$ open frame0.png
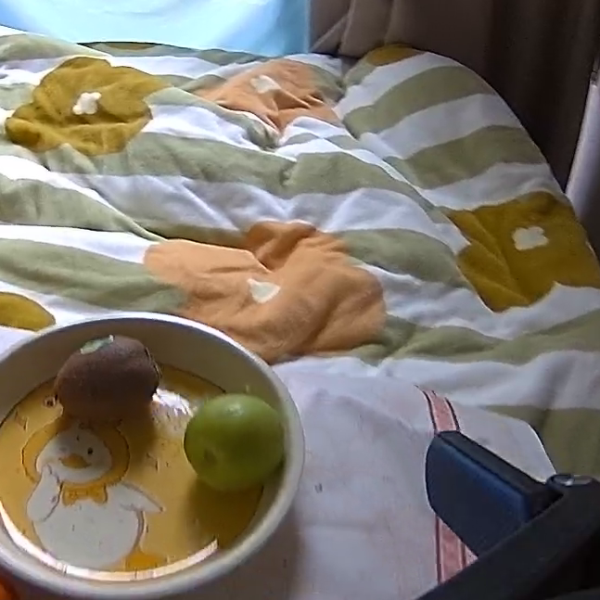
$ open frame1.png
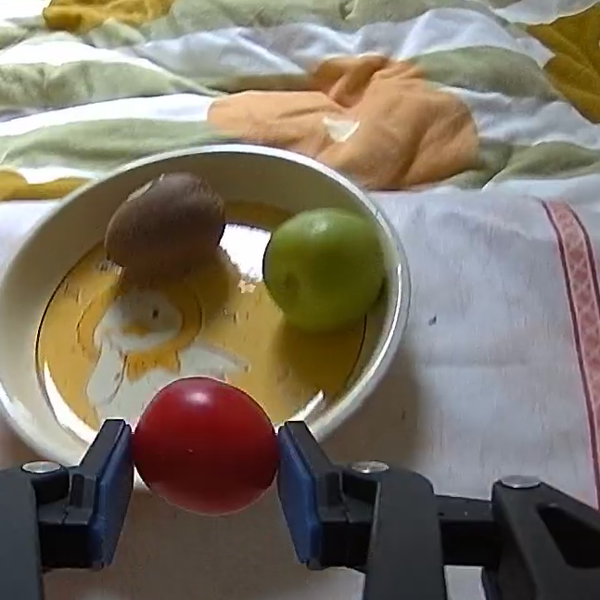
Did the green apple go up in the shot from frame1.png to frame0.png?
no

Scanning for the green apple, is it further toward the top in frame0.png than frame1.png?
no

